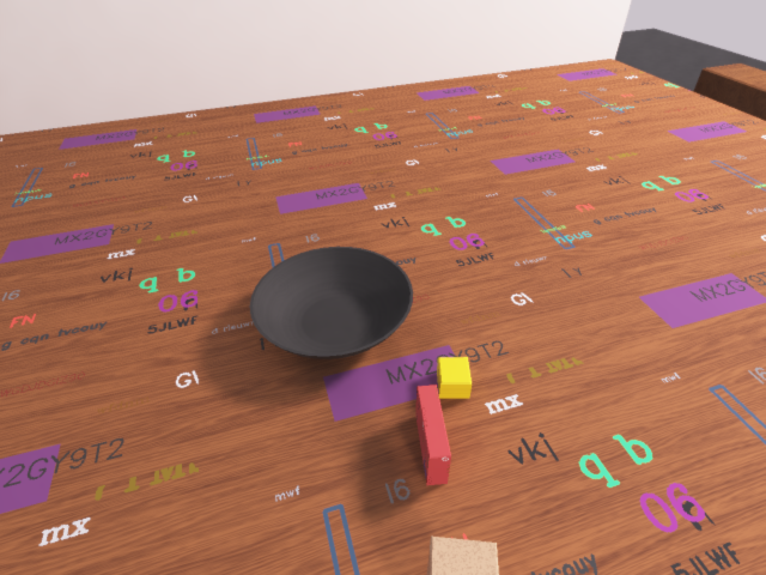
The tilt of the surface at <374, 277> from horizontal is 46°.
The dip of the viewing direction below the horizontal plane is 41°.
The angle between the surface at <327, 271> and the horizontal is 45°.
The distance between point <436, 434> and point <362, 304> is 20 cm.
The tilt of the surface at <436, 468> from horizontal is 90°.
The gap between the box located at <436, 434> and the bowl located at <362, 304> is 6 cm.
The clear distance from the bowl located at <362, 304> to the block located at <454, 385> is 5 cm.
